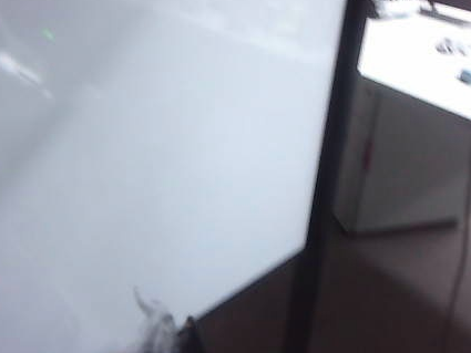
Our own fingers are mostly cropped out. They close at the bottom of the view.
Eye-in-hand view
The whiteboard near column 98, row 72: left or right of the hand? That's left.
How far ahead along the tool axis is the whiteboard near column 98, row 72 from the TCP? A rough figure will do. Roughly 32cm.
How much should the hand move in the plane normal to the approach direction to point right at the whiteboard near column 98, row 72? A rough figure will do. You'd move 10cm to the left and 7cm down.
